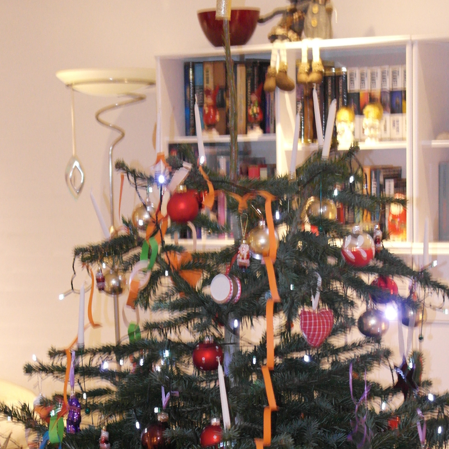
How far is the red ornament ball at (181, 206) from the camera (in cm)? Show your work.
Edge pixels: (183, 191), (183, 222)
Real span ~ 6.1 cm
Apparent span = 222 - 191 = 31 px
Focal length ~ 1610 px
Distance from the camera = focal length * real span / apparent span = 1610 * 6.1 / 31 = 316.8 cm
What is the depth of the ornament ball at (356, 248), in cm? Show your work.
Edge pixels: (357, 224), (357, 266)
Real span ~ 7.7 cm
Apparent span = 266 - 224 = 42 px
Distance from the camera = focal length * real span / apparent span = 1610 * 7.7 / 42 = 295.2 cm
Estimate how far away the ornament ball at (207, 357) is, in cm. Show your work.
Edge pixels: (207, 339), (207, 371)
Real span ~ 5.8 cm
Apparent span = 371 - 339 = 32 px
Distance from the camera = focal length * real span / apparent span = 1610 * 5.8 / 32 = 291.8 cm
